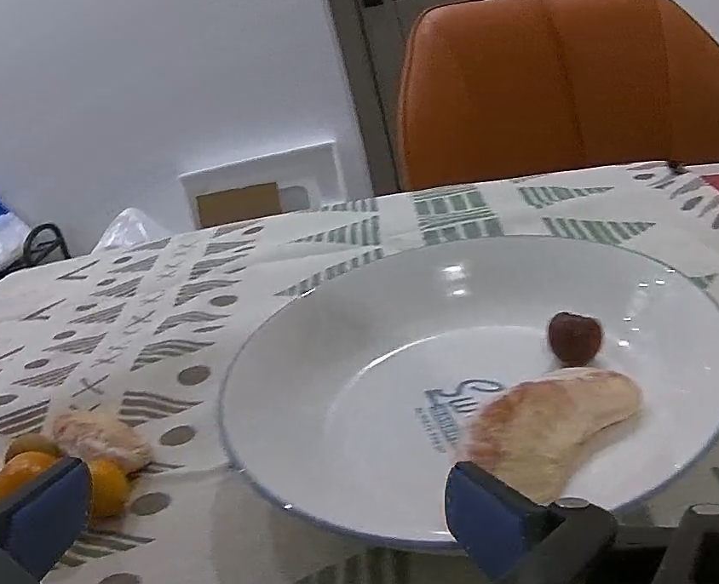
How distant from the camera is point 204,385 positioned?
327 millimetres

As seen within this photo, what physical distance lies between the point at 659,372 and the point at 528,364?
6.3cm

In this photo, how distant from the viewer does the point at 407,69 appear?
724mm

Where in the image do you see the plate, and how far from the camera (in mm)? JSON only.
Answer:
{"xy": [333, 367], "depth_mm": 295}

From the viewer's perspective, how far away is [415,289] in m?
0.325

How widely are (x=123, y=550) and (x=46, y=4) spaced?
1.869 m

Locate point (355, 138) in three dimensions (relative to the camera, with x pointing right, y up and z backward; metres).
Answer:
(-0.004, 0.426, -1.736)

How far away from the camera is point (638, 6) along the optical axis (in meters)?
0.726

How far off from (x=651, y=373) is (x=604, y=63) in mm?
630

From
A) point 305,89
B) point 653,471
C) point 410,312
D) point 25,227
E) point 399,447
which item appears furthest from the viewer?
point 25,227

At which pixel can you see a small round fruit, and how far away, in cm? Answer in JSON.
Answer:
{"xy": [576, 337], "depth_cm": 26.6}

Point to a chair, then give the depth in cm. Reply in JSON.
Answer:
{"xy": [580, 86], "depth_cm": 75.9}

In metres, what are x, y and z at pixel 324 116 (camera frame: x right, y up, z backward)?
(-0.087, 0.486, -1.715)

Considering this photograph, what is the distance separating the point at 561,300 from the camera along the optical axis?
0.299 metres

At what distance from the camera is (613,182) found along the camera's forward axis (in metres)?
0.487

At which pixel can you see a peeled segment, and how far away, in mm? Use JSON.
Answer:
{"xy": [546, 426], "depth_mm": 218}

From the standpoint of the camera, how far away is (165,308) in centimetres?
42.8

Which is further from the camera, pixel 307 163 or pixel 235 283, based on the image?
pixel 307 163

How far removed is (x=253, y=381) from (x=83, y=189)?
5.947 ft

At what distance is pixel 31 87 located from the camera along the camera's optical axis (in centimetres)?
170.6

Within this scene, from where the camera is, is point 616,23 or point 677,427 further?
point 616,23
